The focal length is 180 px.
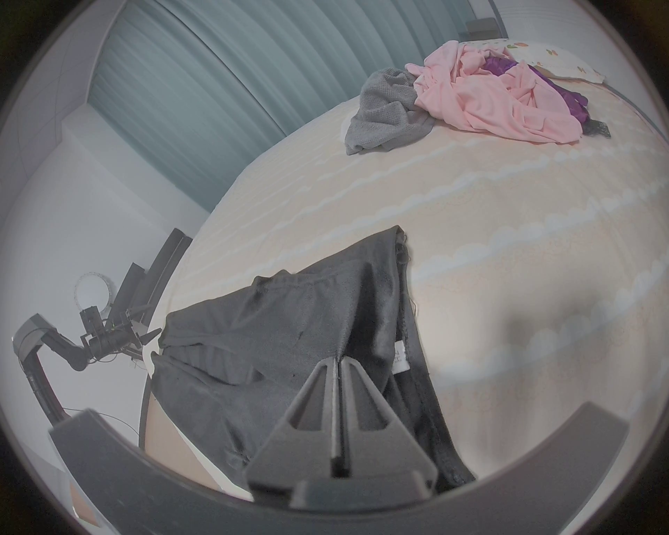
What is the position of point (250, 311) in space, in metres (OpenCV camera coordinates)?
(-0.096, 0.051, 0.192)

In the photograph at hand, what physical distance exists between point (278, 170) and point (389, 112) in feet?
1.348

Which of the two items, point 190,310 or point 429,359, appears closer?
point 429,359

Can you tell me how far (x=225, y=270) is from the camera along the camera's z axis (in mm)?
329

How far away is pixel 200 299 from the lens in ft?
1.117

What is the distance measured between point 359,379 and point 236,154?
2.059 m

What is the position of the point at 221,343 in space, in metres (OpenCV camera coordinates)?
(-0.141, 0.095, 0.193)

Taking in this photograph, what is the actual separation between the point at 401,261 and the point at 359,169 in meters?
0.190

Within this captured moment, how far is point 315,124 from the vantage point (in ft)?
2.389

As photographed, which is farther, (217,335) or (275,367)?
(217,335)

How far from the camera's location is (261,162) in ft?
2.936

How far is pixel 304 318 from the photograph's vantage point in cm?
14.7

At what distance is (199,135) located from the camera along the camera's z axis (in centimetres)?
126.5

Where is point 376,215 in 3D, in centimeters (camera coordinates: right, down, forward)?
(4.5, -5.6, 18.7)

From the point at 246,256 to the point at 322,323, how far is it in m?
0.234

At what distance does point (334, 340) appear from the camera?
0.118 metres

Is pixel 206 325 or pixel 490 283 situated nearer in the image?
pixel 490 283

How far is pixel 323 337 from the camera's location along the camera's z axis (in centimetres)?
12.5

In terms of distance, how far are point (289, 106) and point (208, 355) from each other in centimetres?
161.0

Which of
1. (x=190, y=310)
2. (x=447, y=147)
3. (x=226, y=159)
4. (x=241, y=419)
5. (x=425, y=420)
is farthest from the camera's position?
(x=226, y=159)

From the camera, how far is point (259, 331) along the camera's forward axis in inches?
6.61

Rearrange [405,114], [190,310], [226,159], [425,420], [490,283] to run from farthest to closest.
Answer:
1. [226,159]
2. [190,310]
3. [405,114]
4. [490,283]
5. [425,420]

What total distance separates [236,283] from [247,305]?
0.100 m
